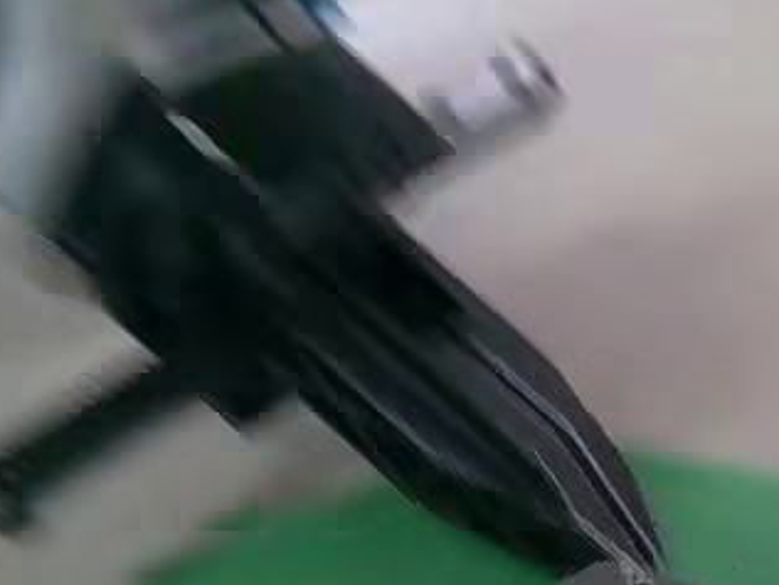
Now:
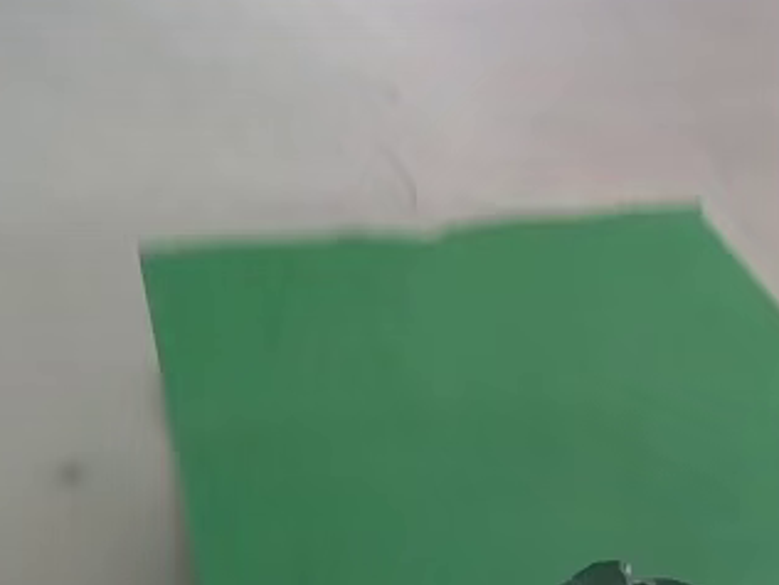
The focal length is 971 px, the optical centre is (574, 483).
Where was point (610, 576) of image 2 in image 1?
on the gripper
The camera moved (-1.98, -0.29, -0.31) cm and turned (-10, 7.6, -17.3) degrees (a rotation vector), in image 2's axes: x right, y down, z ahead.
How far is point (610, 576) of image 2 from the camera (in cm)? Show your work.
In image 1: it moves with the camera, so can't triangulate
Estimated depth ≈ 8.9 cm
